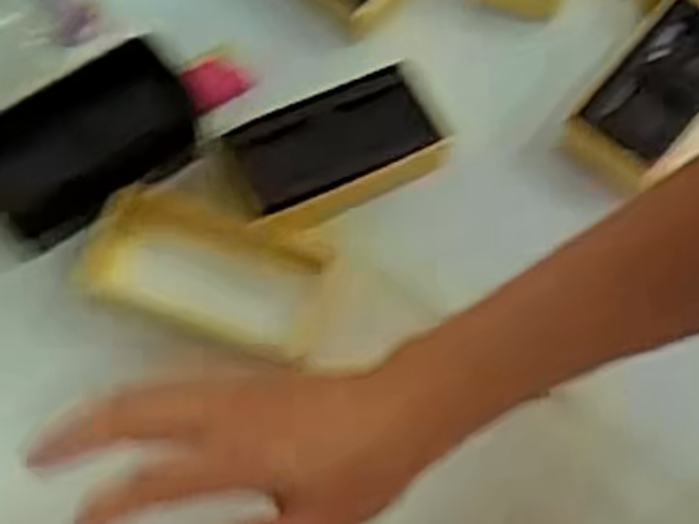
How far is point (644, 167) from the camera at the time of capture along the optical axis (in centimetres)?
61.8

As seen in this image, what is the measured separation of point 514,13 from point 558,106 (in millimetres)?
67

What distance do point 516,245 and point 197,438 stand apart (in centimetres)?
24.2

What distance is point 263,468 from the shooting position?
1.424 feet

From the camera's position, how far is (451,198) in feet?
2.03

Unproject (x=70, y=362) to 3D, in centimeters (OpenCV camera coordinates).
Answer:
(-13.4, 4.8, 58.6)

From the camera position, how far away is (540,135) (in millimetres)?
633

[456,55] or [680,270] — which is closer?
[680,270]

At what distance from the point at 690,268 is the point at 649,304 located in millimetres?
21

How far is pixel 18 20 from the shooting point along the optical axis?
66.7 cm

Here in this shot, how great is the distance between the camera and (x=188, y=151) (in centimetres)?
63.5

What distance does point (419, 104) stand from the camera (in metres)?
0.63

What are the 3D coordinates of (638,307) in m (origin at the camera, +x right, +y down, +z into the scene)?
(0.112, 0.018, 0.465)

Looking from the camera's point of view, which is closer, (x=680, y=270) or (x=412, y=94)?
(x=680, y=270)

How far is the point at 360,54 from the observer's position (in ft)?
2.13

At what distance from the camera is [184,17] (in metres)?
0.67

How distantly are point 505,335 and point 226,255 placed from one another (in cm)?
18.3

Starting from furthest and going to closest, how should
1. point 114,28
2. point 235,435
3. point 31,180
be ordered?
point 114,28 > point 31,180 > point 235,435

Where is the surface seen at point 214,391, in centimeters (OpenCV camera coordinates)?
(-5.0, 4.8, 45.4)

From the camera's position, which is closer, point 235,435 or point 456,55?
point 235,435

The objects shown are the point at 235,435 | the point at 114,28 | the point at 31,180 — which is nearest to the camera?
the point at 235,435

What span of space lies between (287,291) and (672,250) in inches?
8.28

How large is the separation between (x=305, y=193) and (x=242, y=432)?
196 mm
